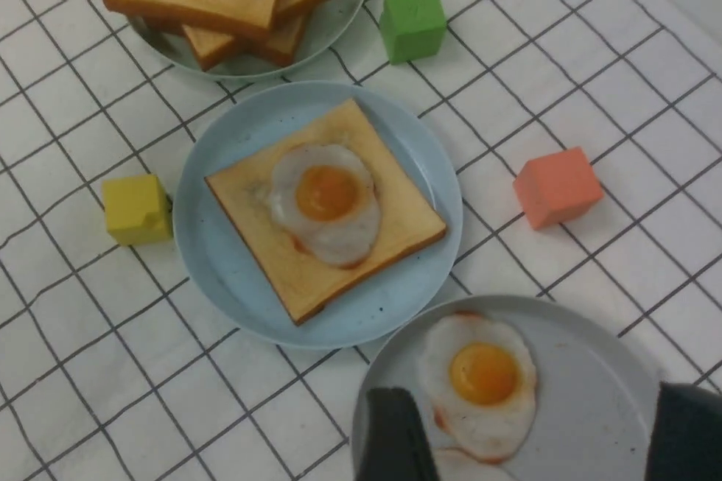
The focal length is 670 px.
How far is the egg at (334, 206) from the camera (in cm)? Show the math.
Actual size ~ 8.5 cm
Opposite edges: (282, 156), (373, 244)
Apparent size = sqrt((373 - 282)**2 + (244 - 156)**2) = 127 px
Depth = focal length * actual size / apparent size = 670 * 8.5 / 127 = 44.8 cm
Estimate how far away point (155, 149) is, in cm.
47.7
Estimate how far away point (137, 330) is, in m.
0.44
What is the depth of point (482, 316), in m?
0.42
